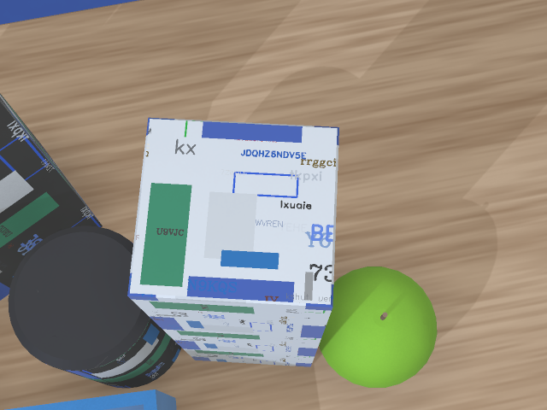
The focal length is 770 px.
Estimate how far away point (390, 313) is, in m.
0.40
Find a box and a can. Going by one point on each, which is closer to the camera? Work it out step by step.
Box: at (238, 237), depth ≈ 26.1 cm
Can: at (87, 310), depth ≈ 34.2 cm
Compare the depths: 26.1 < 34.2
Answer: box
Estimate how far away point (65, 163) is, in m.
0.49
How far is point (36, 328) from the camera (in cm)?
34.0
